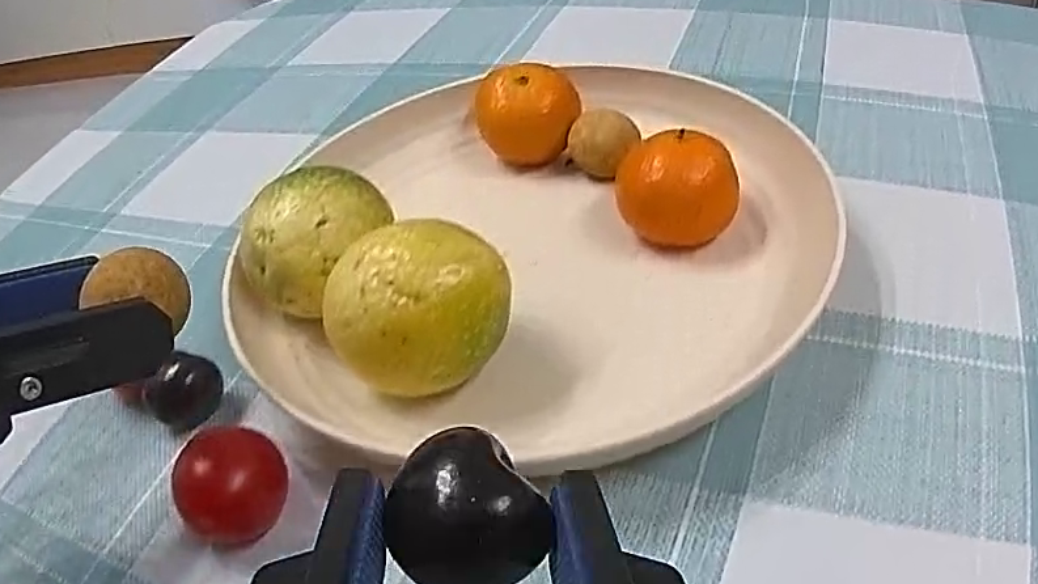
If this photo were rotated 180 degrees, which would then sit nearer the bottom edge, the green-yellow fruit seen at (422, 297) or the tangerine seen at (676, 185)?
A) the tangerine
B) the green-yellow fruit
A) the tangerine
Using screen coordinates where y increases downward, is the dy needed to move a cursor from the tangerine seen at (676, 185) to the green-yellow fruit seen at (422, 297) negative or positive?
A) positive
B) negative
A) positive
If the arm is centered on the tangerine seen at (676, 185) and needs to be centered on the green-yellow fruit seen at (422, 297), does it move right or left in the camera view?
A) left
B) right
A) left
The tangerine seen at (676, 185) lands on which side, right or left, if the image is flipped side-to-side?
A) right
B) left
B) left
